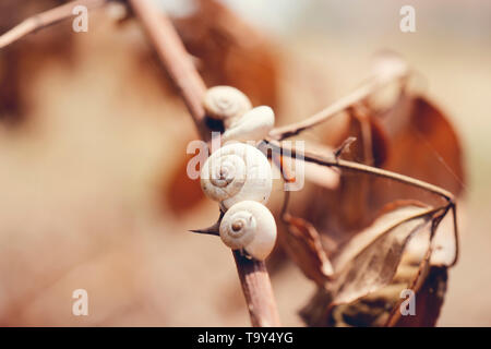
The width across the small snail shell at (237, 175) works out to 0.013 meters.
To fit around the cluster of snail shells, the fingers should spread 0.013 meters.
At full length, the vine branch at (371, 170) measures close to 0.041 meters.
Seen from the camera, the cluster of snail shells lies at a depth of 0.142 meters.
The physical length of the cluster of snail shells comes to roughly 0.032 meters.
